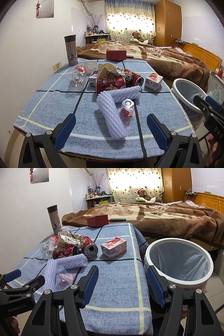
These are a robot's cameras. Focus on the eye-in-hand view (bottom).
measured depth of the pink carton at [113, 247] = 28.3cm.
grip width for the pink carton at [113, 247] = 8.4cm.
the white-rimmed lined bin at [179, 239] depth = 34.9cm.
